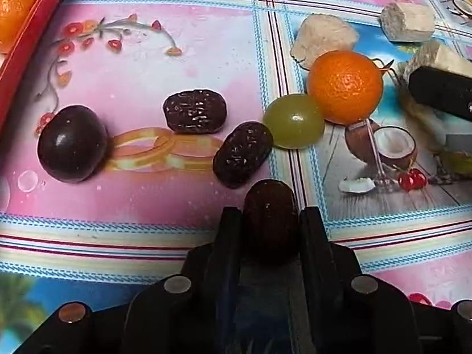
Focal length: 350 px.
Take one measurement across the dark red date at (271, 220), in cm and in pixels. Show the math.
Physical span ≈ 3.2 cm
Edge pixels: (271, 179), (271, 267)
Apparent span = 267 − 179 = 88 px
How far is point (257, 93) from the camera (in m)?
0.168
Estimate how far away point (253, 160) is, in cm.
13.4
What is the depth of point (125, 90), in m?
0.152
